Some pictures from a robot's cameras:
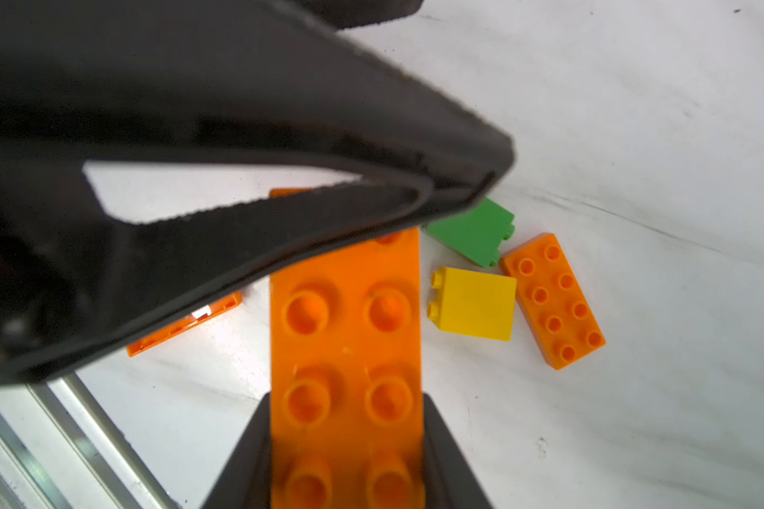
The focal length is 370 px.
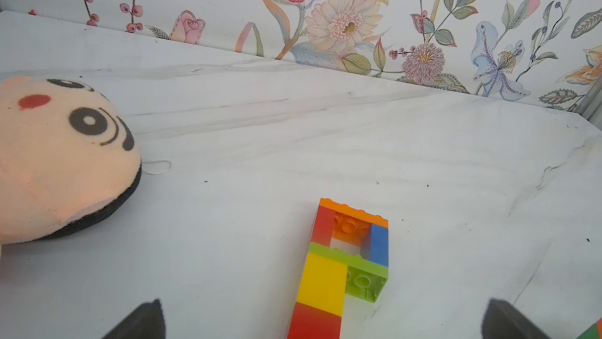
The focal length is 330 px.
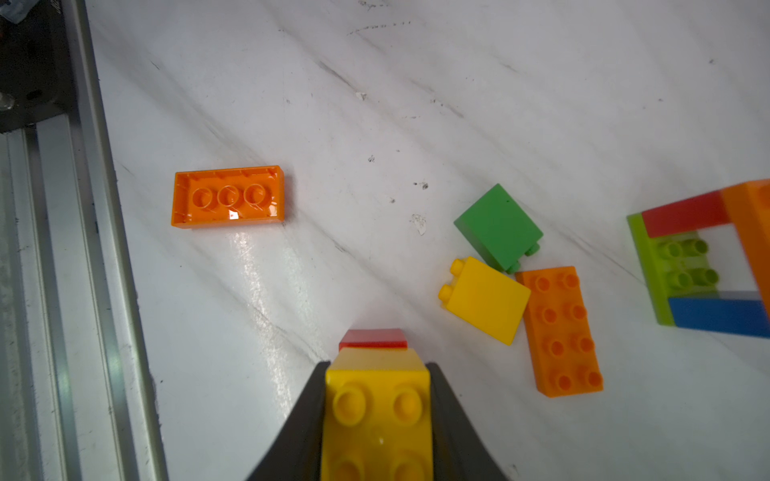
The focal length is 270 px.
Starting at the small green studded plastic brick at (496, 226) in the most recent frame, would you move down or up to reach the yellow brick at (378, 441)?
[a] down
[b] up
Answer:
a
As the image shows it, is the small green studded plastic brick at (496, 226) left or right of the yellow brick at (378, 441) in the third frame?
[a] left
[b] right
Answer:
b
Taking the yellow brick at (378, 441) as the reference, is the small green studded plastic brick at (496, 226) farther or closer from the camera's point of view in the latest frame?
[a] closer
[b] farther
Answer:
b
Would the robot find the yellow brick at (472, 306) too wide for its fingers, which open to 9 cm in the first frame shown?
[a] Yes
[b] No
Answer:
b
